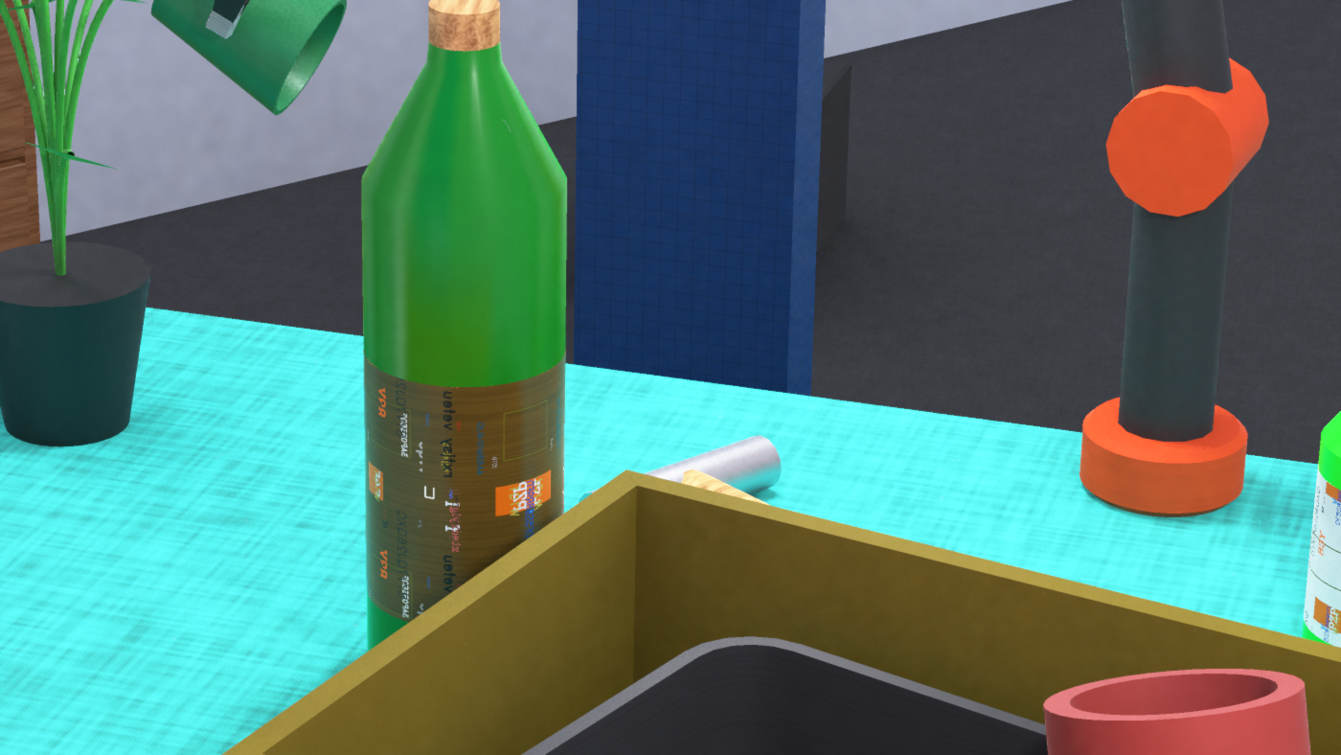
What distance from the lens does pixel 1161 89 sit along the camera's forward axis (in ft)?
5.807

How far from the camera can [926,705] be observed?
1479 millimetres

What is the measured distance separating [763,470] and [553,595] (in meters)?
0.334

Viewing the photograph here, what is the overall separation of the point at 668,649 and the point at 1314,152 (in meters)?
3.553

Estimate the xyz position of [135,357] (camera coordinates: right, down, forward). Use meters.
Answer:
(-0.273, -0.010, 1.904)

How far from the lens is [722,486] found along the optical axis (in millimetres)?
1807

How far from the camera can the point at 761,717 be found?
5.011ft

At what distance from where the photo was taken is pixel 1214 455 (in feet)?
6.021

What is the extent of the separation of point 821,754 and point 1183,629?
15.9 centimetres

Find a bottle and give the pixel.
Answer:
[460,325]

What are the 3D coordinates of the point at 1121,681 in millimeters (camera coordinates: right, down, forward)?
(169, 114, 1398)

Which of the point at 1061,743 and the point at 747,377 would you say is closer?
the point at 1061,743

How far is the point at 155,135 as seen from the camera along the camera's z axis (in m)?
4.670

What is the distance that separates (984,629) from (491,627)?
201 mm

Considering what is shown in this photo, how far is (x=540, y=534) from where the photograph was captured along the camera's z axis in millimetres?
1531

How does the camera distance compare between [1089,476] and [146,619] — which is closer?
[146,619]

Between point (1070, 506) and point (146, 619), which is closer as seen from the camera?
point (146, 619)

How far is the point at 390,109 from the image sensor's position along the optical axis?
4890 millimetres
